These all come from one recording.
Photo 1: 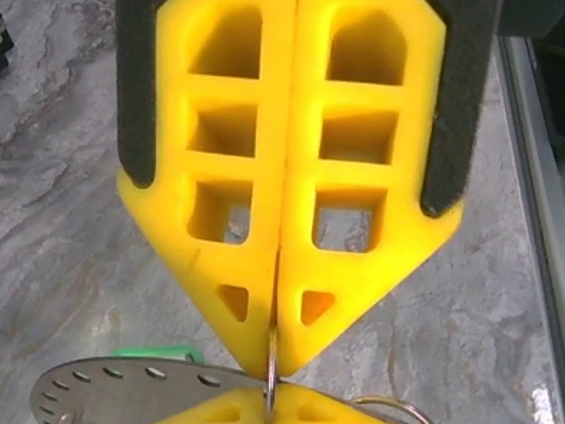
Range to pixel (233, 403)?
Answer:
83 mm.
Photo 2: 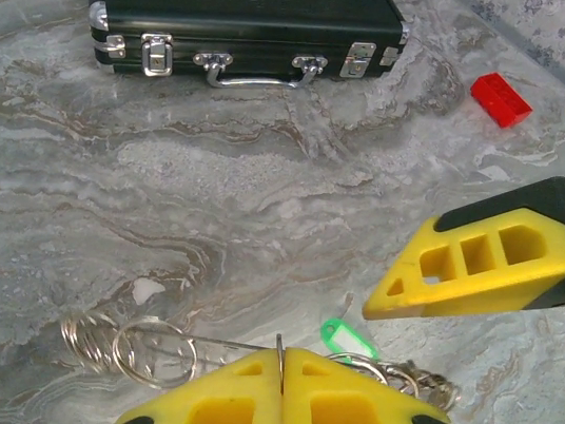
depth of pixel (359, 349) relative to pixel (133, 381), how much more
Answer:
43 mm.
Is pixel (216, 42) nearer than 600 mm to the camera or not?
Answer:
Yes.
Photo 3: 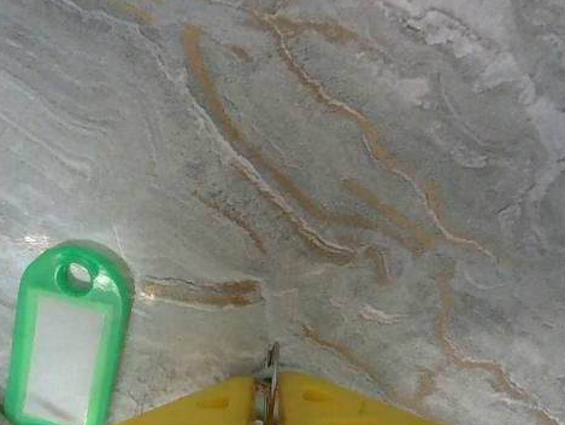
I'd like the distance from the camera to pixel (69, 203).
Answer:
90 mm.
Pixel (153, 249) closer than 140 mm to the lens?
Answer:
Yes.
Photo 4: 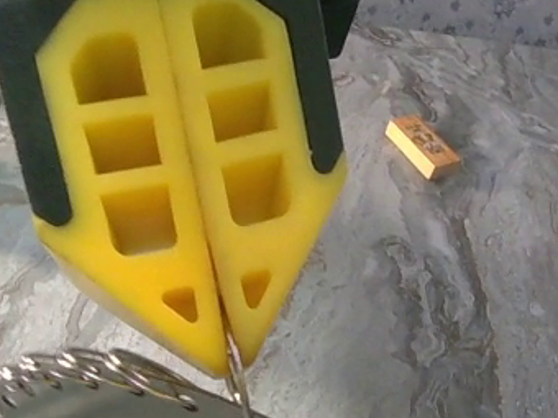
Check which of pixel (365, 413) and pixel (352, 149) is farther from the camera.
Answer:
Pixel (352, 149).
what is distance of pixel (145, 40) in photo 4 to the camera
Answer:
100 mm.
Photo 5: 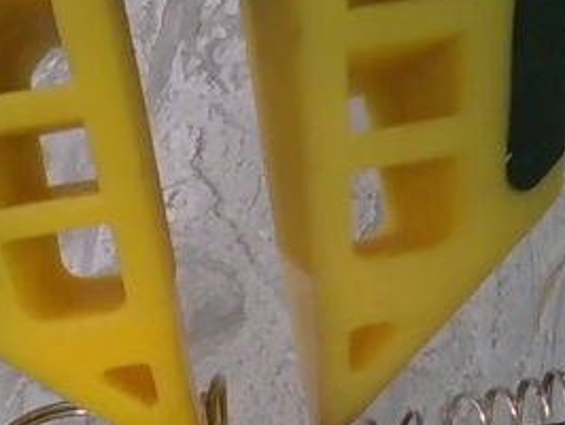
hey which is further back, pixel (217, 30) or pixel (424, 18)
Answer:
Pixel (217, 30).
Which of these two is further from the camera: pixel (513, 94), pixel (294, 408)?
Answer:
Pixel (294, 408).
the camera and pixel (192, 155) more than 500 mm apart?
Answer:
No.
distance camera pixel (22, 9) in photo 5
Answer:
77 mm.
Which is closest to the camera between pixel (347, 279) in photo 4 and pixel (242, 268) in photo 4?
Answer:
Pixel (242, 268) in photo 4.
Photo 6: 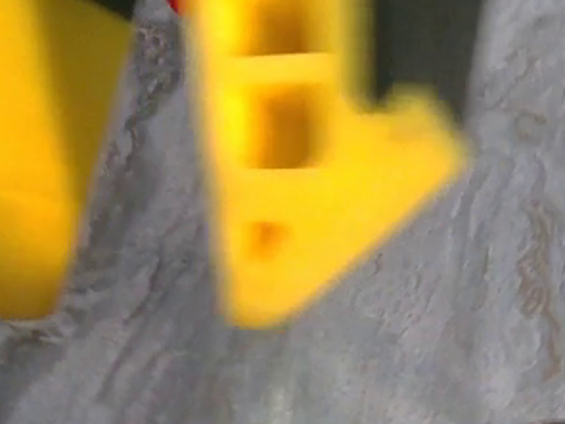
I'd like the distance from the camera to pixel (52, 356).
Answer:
385 mm.
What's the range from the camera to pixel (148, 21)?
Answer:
551 mm.
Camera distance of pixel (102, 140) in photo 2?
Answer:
343 mm.
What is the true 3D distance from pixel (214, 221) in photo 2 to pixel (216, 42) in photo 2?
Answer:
161 mm.
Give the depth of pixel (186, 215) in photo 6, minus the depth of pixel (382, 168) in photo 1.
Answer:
322 mm.
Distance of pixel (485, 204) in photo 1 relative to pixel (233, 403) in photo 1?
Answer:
250 mm.
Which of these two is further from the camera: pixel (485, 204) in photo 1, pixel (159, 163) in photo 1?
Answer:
Pixel (485, 204) in photo 1.
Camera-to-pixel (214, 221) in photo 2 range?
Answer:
329 mm.
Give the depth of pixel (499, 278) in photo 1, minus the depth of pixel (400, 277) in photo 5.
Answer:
185 mm.
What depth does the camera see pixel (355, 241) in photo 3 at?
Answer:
94 mm.
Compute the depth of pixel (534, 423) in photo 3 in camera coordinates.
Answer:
107 mm.
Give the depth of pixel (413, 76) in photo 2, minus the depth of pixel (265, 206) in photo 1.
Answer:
408 mm.
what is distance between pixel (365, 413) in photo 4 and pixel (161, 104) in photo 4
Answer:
282 mm.
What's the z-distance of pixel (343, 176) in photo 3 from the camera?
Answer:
90 mm.
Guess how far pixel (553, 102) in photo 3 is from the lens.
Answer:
88 mm.
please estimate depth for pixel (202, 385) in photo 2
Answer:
73 mm.
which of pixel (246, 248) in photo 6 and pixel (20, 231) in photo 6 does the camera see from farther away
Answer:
Pixel (20, 231) in photo 6.
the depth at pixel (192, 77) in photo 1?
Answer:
78 mm.
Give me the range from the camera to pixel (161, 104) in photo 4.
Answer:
101 mm.
